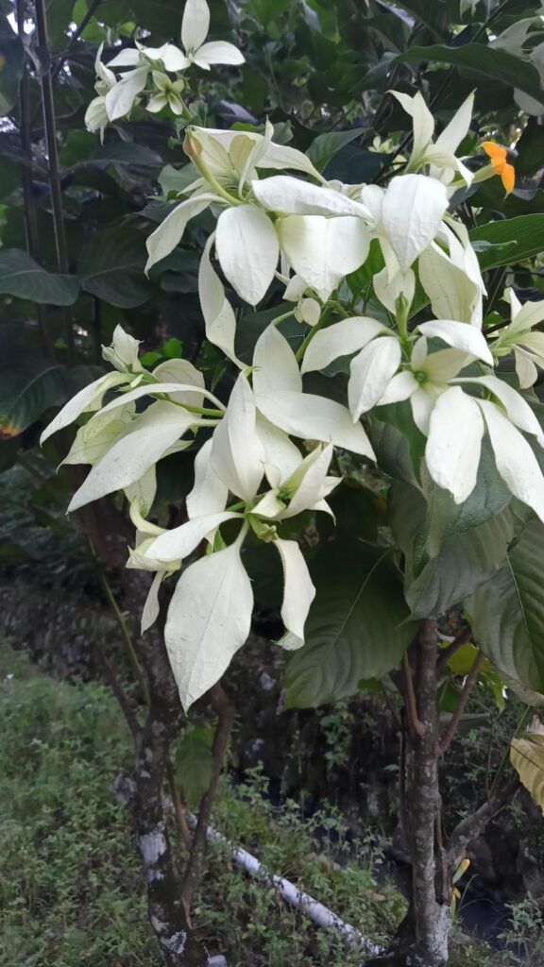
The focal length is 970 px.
Operator: what length is the white petal at column 207, row 621
Use meters.
Robot: 0.101
Operator: how long is the twig at column 210, row 792
Use meters.
Robot: 0.315
Operator: Using depth, how far is the twig at column 210, row 792 from the white petal at column 207, row 621 in meters?
Robot: 0.878
Operator: The white petal at column 207, row 621: how wide in meters?
Robot: 0.049
Operator: Given the white petal at column 207, row 621 and the white flower at column 441, row 144, return the one farther from the camera.
Robot: white flower
